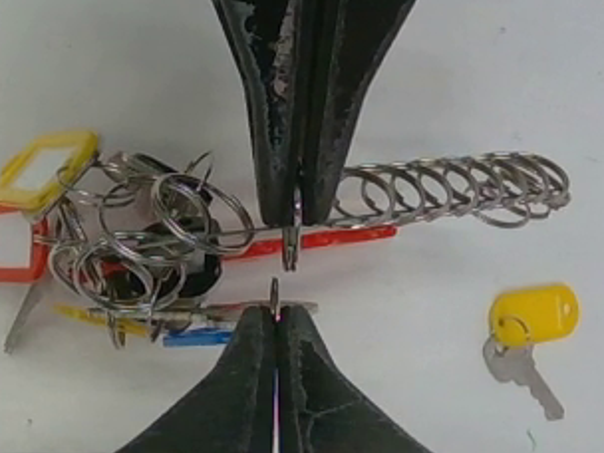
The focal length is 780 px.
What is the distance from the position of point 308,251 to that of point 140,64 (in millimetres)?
85

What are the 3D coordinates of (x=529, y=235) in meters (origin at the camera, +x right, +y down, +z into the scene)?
(0.093, 0.004, 0.320)

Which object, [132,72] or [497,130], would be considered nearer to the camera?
[132,72]

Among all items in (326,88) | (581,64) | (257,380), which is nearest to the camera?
(257,380)

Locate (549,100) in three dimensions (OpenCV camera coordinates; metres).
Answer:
(0.104, -0.053, 0.327)

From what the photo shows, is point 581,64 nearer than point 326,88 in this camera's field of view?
No

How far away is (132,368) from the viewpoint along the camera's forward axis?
23.9 cm

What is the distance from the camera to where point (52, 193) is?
171 mm

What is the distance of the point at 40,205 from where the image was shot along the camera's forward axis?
172 millimetres

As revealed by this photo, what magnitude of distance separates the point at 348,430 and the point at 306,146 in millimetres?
65

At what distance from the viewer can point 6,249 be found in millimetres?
202

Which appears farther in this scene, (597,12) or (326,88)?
(597,12)

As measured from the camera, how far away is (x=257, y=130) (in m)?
0.14

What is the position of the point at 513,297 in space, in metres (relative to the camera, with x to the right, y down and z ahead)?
(0.085, 0.028, 0.313)

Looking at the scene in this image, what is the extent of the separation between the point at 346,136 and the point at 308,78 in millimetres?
15

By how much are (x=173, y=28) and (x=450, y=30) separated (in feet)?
0.37

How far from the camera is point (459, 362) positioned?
301 mm

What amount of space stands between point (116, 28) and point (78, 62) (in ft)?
0.05

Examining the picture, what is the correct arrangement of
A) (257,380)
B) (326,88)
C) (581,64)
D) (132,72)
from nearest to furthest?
(257,380) < (326,88) < (132,72) < (581,64)

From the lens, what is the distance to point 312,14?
119 mm

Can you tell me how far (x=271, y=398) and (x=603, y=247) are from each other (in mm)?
278

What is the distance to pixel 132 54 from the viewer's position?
241 millimetres

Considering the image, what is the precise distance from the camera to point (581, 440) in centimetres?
33.2
